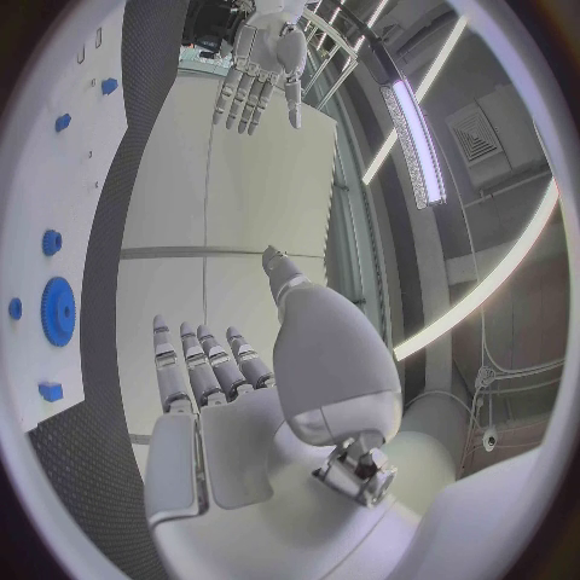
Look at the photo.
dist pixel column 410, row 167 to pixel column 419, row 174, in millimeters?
40mm
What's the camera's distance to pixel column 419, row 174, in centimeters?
39.1cm
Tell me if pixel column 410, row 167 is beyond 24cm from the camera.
Yes
